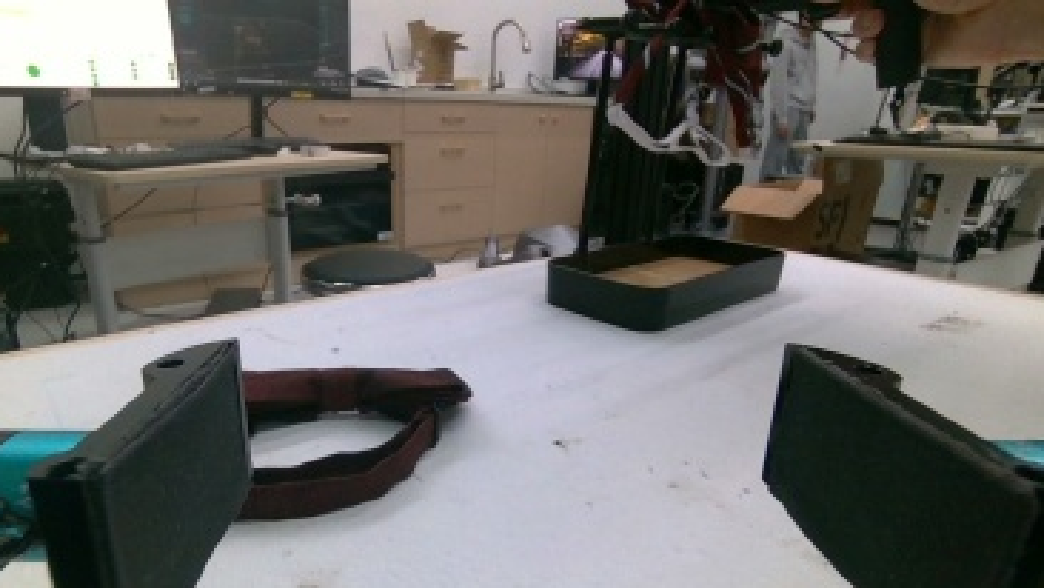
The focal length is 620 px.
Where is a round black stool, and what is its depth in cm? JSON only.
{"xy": [349, 269], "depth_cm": 142.0}
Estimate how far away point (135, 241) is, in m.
1.708
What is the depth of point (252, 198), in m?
2.468
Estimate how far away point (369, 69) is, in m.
2.980
